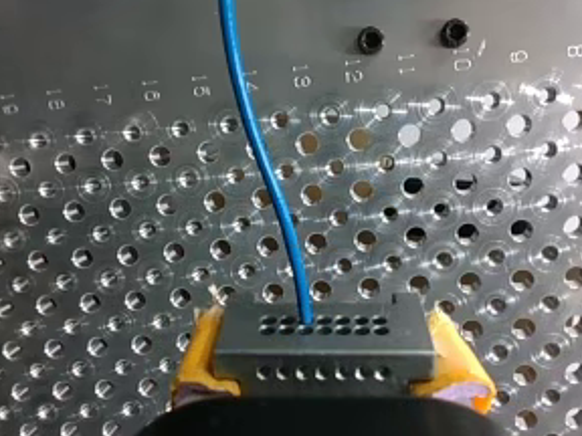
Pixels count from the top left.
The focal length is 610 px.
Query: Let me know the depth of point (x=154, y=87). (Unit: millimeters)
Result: 245 mm.
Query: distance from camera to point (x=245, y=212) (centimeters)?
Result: 24.8 cm.
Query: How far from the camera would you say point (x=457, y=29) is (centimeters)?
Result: 22.3 cm.
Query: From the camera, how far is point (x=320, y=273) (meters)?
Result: 0.248 m.
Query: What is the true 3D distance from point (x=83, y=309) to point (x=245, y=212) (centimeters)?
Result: 8.5 cm.
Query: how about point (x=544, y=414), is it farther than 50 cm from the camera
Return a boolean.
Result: False
